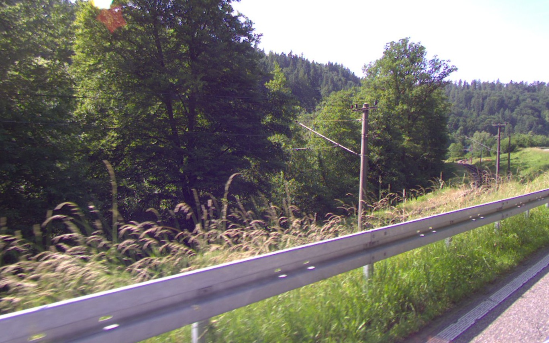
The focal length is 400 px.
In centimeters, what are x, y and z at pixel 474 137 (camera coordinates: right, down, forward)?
(2341, -387, 4972)

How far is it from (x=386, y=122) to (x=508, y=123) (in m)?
25.4

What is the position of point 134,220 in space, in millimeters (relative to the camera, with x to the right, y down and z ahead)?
(-9614, 3234, 26805)

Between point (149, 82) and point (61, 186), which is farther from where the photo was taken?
point (149, 82)

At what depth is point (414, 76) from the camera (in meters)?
77.0

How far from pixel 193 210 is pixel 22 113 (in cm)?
1308

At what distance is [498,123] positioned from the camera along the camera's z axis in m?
48.2

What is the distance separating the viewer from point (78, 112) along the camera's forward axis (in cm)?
2795

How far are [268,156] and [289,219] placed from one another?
12547mm

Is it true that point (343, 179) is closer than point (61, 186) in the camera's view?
No

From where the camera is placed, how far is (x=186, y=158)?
92.4 ft

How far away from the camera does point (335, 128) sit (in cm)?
6015

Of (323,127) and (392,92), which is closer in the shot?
(323,127)

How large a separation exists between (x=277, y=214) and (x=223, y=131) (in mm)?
16479

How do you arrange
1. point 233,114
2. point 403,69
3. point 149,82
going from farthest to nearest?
1. point 403,69
2. point 233,114
3. point 149,82

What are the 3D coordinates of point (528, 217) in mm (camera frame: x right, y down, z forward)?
(4577, 779, 7842)

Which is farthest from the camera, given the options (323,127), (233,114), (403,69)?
(403,69)

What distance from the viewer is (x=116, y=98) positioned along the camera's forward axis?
28.2 meters

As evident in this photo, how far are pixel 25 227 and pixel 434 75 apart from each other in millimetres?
79346

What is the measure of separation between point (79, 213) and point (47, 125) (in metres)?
4.58

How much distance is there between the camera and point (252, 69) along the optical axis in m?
33.5

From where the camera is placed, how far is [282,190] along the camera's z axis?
4544cm

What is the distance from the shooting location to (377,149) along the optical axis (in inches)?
2746
